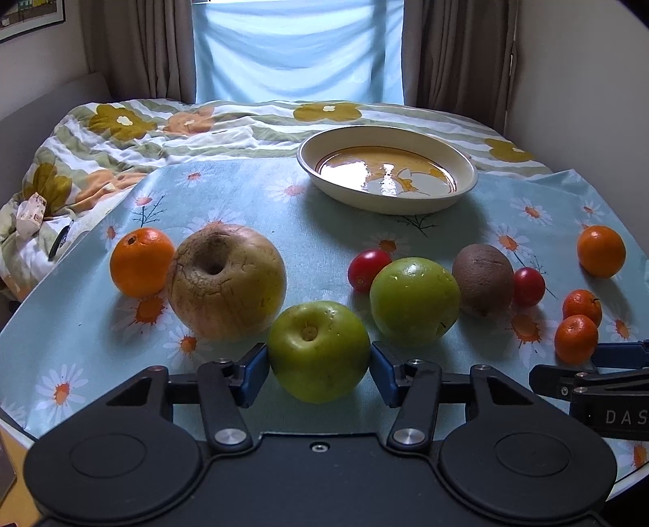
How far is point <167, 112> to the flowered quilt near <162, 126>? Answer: 18.3 centimetres
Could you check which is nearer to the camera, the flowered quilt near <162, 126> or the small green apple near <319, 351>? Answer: the small green apple
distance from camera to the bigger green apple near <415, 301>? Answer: 15.6 centimetres
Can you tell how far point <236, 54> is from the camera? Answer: 123.3 centimetres
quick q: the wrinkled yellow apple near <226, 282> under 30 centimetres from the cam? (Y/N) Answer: Y
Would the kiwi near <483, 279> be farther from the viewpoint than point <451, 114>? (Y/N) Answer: N
